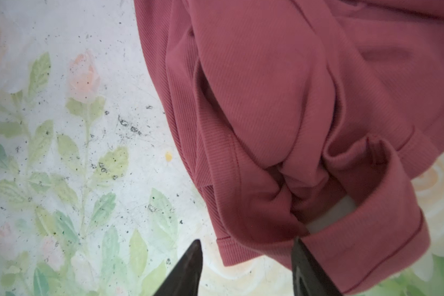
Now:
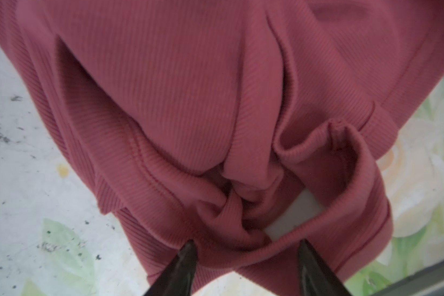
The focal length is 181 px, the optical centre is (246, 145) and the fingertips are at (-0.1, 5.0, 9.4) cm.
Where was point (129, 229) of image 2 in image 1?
[209, 202]
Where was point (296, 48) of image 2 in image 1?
[346, 84]
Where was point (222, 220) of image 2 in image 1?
[273, 207]
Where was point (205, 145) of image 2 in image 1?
[274, 147]
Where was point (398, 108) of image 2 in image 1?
[441, 134]
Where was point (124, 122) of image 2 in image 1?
[227, 126]
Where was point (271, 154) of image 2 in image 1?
[320, 159]
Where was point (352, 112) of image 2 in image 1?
[393, 134]
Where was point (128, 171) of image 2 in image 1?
[224, 156]
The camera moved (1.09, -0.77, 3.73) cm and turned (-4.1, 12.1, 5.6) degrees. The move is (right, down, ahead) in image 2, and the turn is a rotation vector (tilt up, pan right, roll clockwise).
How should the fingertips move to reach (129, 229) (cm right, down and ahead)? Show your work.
In image 1: (209, 202)
Lens distortion: small
With the camera's turn undone = (209, 202) rotated by (4.1, -12.1, -5.6) degrees = (174, 197)
Disparity in x = 174 - 129 = 45 px
Pixels from centre = 174 - 246 = -72 px
Depth = (focal length * move right - pixels from centre * move ahead) / disparity = (181 * 1.09 - (-72) * 3.73) / 45 = (197.29 - (-268.56)) / 45 = 465.85 / 45 = 10.4 cm
Right of the camera ~ -6.7 cm
Down from the camera ~ 4.5 cm
Offset = (right, down, depth) - fingertips = (-6.7, 4.5, 10.4) - (-0.1, 5.0, 9.4) = (-6.6, -0.5, 1.0) cm
Between the fingers? no
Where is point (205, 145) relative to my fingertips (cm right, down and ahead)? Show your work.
In image 1: (274, 147)
Lens distortion: small
With the camera's turn undone = (274, 147) rotated by (4.1, -12.1, -5.6) degrees = (235, 133)
Disparity in x = 235 - 205 = 30 px
Pixels from centre = 235 - 246 = -11 px
Depth = (focal length * move right - pixels from centre * move ahead) / disparity = (181 * 1.09 - (-11) * 3.73) / 30 = (197.29 - (-41.03)) / 30 = 238.32 / 30 = 7.9 cm
Right of the camera = (x - centre x) * depth / focal length = (205 - 246) * 7.9 / 181 = -1.8 cm
Down from the camera = (y - centre y) * depth / focal length = (145 - 145) * 7.9 / 181 = 0.0 cm
Offset = (right, down, depth) - fingertips = (-1.8, 0.0, 7.9) - (-0.1, 5.0, 9.4) = (-1.7, -5.0, -1.5) cm
Between the fingers? no
